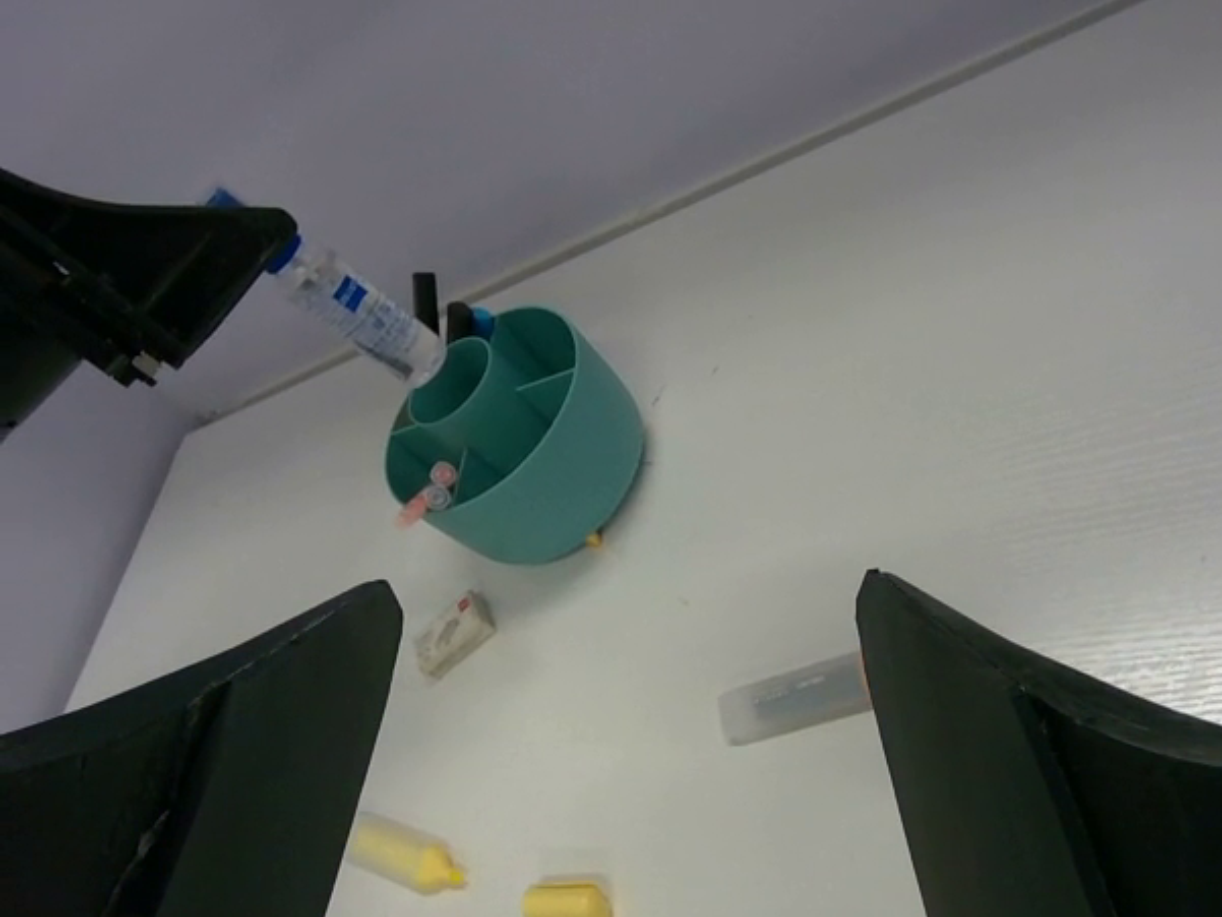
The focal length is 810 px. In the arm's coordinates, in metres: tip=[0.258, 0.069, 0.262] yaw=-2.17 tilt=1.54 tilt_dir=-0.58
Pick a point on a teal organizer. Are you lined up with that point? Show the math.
Teal organizer: at (525, 409)
Where the gripper would land, going straight down: (962, 865)
Offset right in the image ≈ -0.168 m
Offset up in the image ≈ 0.247 m
Image right, in the arm's axes = (cos(yaw), sin(yaw)) = (cos(-2.17), sin(-2.17)) = (-0.564, -0.826)
Image up, in the arm's axes = (-sin(yaw), cos(yaw)) = (0.826, -0.564)
Move = offset right · image right + offset up · image up = -0.168 · (-0.564, -0.826) + 0.247 · (0.826, -0.564) = (0.299, -0.001) m
Goal = tip + move = (0.258, 0.069) + (0.299, -0.001) = (0.557, 0.068) m
Distance to move = √(0.299² + (-0.001)²) = 0.299 m
Lined up (within 0.02 m)? 0.299 ≥ 0.02, so no
